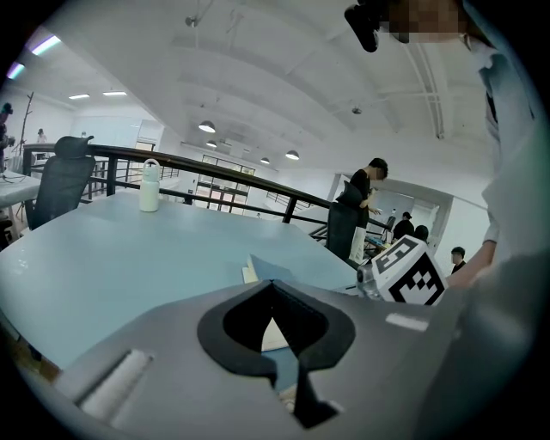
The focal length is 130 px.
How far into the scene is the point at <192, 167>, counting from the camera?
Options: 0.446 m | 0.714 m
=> 0.714 m
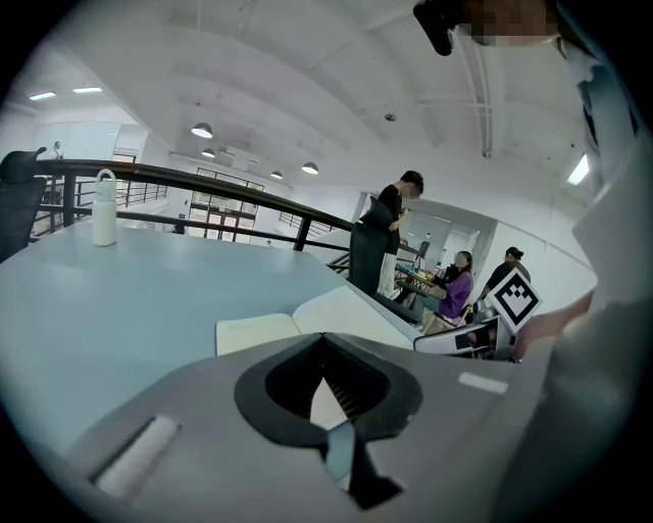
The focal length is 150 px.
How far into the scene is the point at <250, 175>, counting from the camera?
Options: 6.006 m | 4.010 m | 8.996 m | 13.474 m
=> 6.006 m
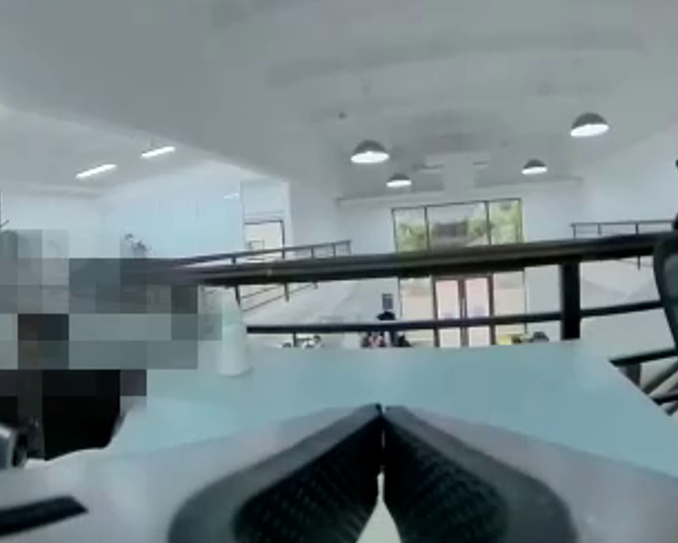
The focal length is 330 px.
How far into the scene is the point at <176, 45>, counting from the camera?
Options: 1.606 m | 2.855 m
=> 2.855 m
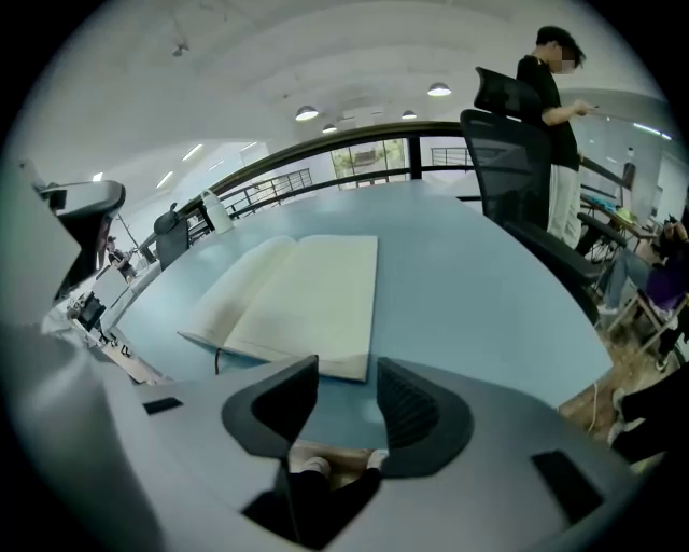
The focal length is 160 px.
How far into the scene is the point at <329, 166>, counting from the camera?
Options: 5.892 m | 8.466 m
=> 5.892 m
